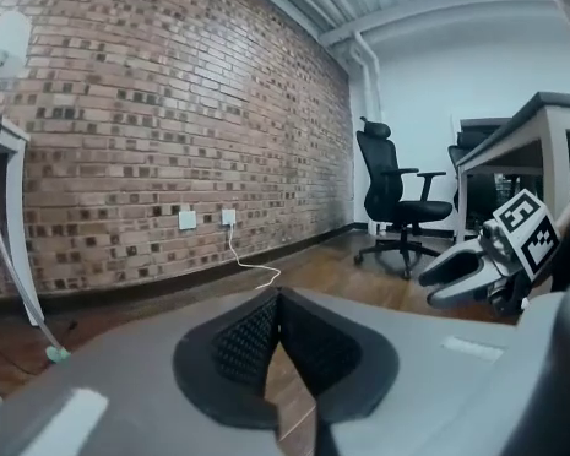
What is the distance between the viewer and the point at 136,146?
0.638 m

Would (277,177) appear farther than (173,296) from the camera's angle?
Yes

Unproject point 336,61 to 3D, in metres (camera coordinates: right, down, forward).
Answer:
(0.752, -2.259, 1.890)

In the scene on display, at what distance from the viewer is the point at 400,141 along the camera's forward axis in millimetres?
1925

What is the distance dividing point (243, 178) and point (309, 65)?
1499 mm

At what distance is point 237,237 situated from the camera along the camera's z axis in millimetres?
1148

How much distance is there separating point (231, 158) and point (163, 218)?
518 mm

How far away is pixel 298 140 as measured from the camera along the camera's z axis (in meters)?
1.474

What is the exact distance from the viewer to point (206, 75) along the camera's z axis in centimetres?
78.7

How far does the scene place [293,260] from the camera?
1.438 metres

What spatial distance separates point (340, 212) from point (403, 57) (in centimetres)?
230.7

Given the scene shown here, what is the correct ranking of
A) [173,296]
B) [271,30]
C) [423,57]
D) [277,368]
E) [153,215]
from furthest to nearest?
[423,57] → [271,30] → [173,296] → [153,215] → [277,368]

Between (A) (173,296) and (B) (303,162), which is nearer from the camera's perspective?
(A) (173,296)

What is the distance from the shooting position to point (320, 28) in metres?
1.488

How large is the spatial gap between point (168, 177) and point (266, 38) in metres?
1.372

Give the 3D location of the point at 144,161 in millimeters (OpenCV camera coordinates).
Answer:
(-650, -288, 679)

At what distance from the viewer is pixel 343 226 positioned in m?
2.341

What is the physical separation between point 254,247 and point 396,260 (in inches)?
43.09

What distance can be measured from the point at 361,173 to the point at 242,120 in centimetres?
194.4

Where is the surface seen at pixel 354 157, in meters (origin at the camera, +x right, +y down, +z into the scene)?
(1.012, -0.984, 2.424)

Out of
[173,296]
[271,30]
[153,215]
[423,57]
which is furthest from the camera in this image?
[423,57]

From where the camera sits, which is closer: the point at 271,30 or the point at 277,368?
the point at 277,368

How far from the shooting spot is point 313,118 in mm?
1602
